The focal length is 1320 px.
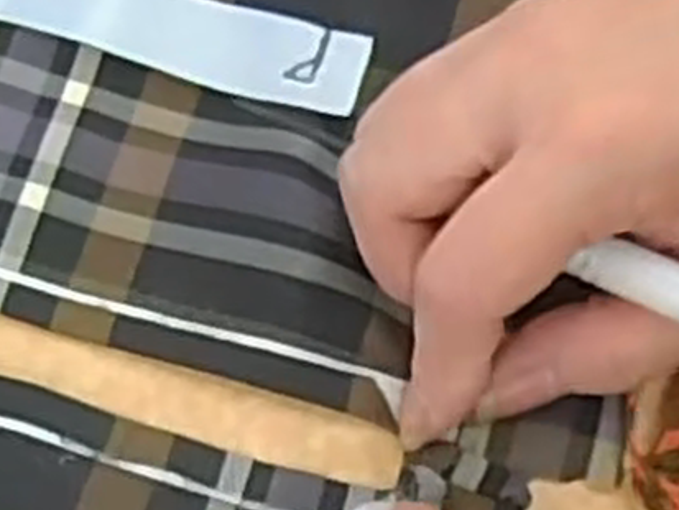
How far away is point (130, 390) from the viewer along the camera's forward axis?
28.9cm

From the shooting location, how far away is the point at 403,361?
29.1 centimetres

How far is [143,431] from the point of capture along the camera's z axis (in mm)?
284

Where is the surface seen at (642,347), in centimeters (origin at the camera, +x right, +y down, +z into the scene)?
(6.1, 1.9, 27.4)

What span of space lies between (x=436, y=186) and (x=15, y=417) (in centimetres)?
10.3

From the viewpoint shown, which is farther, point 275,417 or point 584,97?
point 275,417

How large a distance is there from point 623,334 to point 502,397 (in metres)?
0.03

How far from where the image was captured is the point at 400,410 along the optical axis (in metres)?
0.29

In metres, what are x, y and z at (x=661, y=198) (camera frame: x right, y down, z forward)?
(0.060, -0.011, 0.254)

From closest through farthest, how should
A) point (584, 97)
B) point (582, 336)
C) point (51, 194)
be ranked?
point (584, 97)
point (582, 336)
point (51, 194)

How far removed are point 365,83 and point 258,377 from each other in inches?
3.08

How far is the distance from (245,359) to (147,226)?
4.1cm

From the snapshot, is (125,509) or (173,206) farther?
(173,206)

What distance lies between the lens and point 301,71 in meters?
0.32

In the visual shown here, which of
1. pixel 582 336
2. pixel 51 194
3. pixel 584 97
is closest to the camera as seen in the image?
pixel 584 97

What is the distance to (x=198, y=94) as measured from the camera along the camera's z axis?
0.32m

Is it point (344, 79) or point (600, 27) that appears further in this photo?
point (344, 79)

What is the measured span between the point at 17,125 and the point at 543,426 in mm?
140

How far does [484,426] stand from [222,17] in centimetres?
11.8

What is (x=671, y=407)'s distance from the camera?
0.935 ft

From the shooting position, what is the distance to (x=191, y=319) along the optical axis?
0.962 ft

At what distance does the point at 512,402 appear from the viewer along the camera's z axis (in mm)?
283

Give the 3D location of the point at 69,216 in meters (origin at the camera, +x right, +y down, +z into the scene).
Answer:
(-0.063, -0.009, 0.304)
